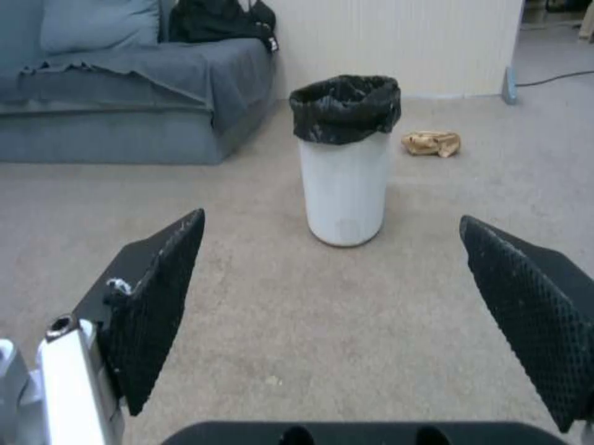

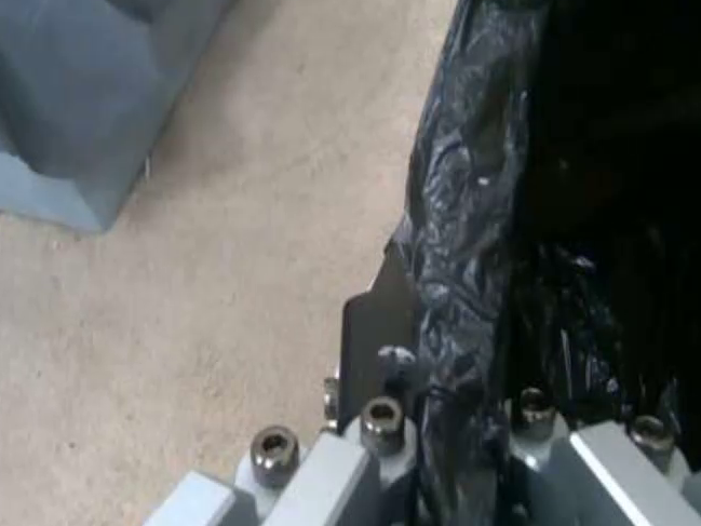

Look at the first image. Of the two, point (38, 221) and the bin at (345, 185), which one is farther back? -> Point (38, 221).
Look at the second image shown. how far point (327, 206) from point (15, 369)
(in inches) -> 13.0 inches.
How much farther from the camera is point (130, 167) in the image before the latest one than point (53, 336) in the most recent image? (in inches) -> 25.9 inches.
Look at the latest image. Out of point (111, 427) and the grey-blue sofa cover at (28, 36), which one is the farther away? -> Point (111, 427).
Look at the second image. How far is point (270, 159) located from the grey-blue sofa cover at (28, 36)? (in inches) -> 10.0 inches.
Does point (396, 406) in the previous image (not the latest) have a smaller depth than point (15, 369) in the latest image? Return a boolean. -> True
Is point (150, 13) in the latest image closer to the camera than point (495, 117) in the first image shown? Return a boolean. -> True
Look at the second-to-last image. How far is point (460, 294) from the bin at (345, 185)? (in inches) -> 10.8 inches.
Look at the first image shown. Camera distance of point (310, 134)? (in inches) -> 24.0 inches.
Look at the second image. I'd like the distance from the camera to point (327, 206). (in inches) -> 21.9 inches.
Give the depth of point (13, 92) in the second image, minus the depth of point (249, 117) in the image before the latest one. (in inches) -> -36.4 inches.
